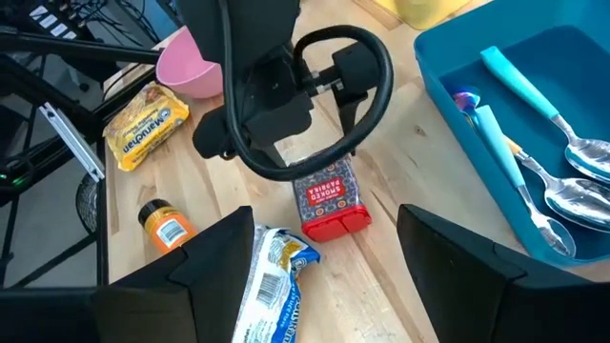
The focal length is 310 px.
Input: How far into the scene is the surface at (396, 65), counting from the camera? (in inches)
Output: 16.1 in
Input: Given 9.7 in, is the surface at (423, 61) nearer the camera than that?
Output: nope
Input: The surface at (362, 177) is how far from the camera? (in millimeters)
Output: 352 mm
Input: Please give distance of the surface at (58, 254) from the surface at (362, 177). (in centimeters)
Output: 216.2 cm
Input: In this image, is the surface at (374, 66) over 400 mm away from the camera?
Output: nope
